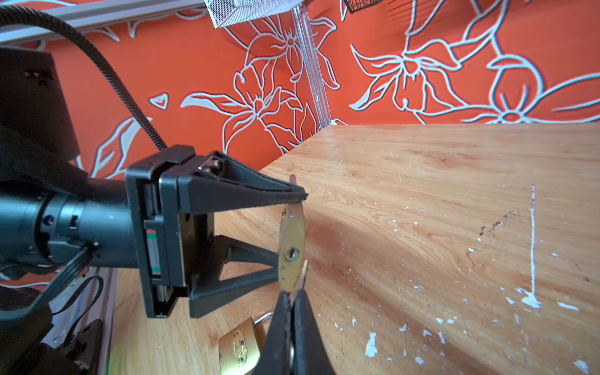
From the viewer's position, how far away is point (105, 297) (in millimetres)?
378

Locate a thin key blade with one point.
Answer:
[304, 271]

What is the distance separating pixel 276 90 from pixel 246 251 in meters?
0.600

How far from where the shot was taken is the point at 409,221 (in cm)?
29.5

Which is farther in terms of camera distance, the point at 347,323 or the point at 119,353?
the point at 119,353

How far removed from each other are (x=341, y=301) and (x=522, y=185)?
0.929 feet

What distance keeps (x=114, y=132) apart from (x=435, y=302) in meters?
0.630

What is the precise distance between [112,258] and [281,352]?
0.412ft

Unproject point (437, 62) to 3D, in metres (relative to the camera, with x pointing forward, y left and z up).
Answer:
(0.477, -0.329, 0.251)

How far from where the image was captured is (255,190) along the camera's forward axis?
0.134 metres

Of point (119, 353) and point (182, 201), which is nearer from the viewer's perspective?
point (182, 201)

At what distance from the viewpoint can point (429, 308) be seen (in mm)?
201

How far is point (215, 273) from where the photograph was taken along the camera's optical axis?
0.157 metres

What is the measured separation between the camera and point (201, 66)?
1.788 ft

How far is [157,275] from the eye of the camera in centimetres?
13.2

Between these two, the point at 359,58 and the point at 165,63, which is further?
the point at 359,58

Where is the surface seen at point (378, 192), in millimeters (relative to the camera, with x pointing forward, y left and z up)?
(369, -150, -19)

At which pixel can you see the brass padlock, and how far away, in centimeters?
(291, 247), 13.8 centimeters

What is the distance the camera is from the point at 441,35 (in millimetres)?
449
